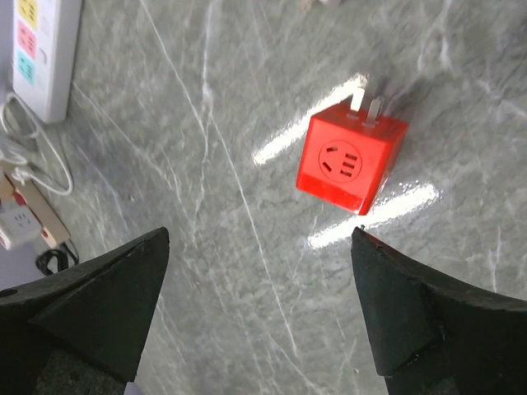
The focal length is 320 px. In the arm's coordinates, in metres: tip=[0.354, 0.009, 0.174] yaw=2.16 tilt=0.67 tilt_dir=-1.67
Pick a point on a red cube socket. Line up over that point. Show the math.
Red cube socket: pixel (350, 152)
Spot straight below the gripper: (338, 167)
Gap right in the image ≈ 0.008 m
Gap up in the image ≈ 0.012 m
Image right, in the arm's axes = (cos(yaw), sin(yaw)) = (cos(2.16), sin(2.16)) = (-0.556, 0.831)
Image up, in the arm's axes = (-sin(yaw), cos(yaw)) = (-0.831, -0.556)
Move = gap right × image right + gap up × image up = 0.008 × (-0.556, 0.831) + 0.012 × (-0.831, -0.556) = (-0.014, 0.000) m
Target = tip + move = (0.354, 0.009) + (-0.014, 0.000) = (0.340, 0.009) m
Length of the move = √((-0.014)² + 0.000²) = 0.014 m
Lined up to begin with (within 0.02 m)? 0.014 < 0.02, so yes
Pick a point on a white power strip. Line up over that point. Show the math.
White power strip: pixel (44, 24)
Spot straight below the gripper: (338, 167)
Gap right in the image ≈ -0.377 m
Gap up in the image ≈ 0.096 m
Image right, in the arm's axes = (cos(yaw), sin(yaw)) = (cos(2.16), sin(2.16)) = (-0.556, 0.831)
Image up, in the arm's axes = (-sin(yaw), cos(yaw)) = (-0.831, -0.556)
Move = gap right × image right + gap up × image up = -0.377 × (-0.556, 0.831) + 0.096 × (-0.831, -0.556) = (0.130, -0.367) m
Target = tip + move = (0.354, 0.009) + (0.130, -0.367) = (0.484, -0.358) m
Length of the move = √(0.130² + (-0.367)²) = 0.389 m
Lined up to begin with (within 0.02 m)? 0.389 ≥ 0.02, so no
